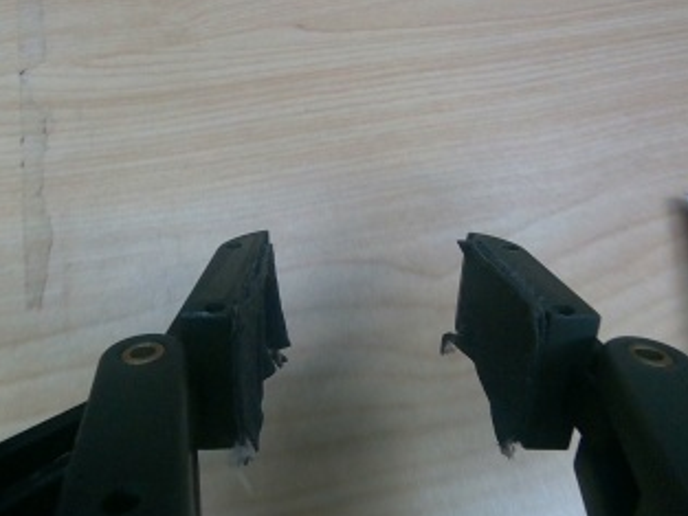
(1) Give me the range from the camera to pixel <559, 308>.
(A) 14.9 centimetres (B) 7.7 centimetres (C) 29.0 centimetres
Solution: B
(2) Give me the range from the camera to pixel <640, 367>.
(A) 6.8 centimetres (B) 10.3 centimetres
Solution: A
(3) Give me the range from the camera to pixel <93, 64>.
(A) 16.9 centimetres (B) 11.3 centimetres
Solution: A
